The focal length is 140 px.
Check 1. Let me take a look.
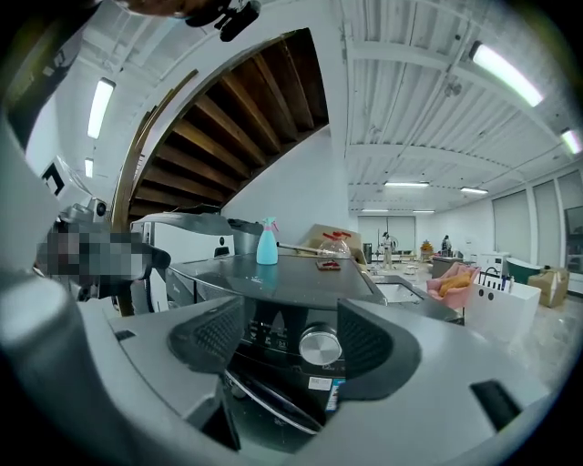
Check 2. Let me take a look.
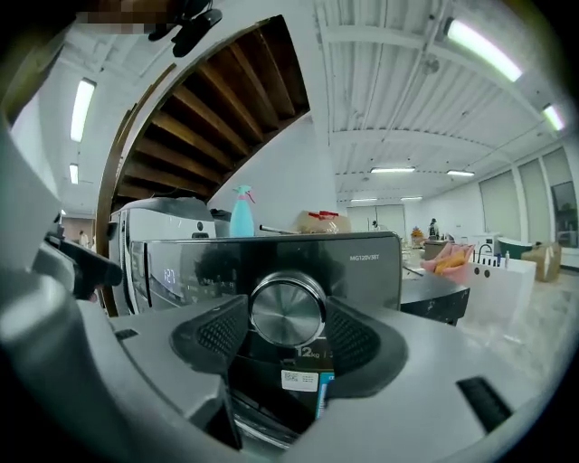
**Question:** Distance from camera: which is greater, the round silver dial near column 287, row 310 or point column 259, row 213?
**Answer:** point column 259, row 213

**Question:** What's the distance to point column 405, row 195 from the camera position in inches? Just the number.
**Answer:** 179.7

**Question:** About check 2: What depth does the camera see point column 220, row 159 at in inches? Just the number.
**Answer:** 60.4

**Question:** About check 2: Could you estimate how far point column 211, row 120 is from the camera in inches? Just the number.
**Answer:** 40.1

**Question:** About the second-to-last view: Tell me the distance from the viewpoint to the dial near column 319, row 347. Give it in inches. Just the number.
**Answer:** 6.2

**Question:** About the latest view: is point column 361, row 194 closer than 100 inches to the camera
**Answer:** no

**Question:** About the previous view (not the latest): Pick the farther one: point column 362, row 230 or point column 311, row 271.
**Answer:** point column 362, row 230

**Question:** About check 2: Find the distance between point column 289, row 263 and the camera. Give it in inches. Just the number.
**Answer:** 4.2

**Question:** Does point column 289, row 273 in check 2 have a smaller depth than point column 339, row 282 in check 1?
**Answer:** yes

